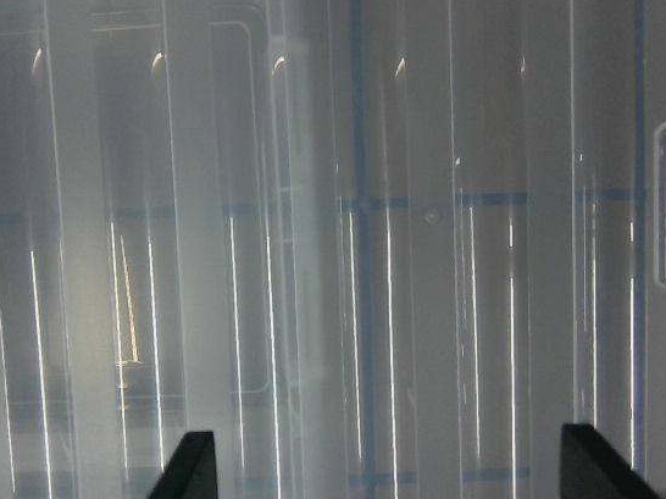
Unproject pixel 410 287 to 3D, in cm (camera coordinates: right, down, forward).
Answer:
(6.6, 3.2, 48.2)

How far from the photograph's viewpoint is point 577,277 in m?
0.481

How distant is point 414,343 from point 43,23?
0.404 m

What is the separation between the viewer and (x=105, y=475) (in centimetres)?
49.7

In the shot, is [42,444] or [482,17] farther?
[42,444]

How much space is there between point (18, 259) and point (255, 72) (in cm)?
25.2

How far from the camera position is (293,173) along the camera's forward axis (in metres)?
0.472

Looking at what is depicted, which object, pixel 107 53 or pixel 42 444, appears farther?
pixel 42 444

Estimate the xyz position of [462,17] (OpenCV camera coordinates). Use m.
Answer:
(0.107, -0.191, 0.460)

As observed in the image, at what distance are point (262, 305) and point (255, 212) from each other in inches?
3.10

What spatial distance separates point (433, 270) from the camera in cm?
48.1

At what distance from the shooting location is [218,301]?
0.482 meters

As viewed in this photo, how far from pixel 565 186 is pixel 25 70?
45.7 centimetres

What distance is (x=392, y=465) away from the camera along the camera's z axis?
0.497 metres

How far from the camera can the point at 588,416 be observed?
0.493m

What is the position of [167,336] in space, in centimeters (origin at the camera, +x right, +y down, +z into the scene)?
(-14.0, 7.3, 48.5)

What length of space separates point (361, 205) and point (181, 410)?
9.19 inches

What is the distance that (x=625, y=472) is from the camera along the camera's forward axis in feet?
0.389

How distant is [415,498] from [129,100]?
41.6 centimetres

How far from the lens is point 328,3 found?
459 mm
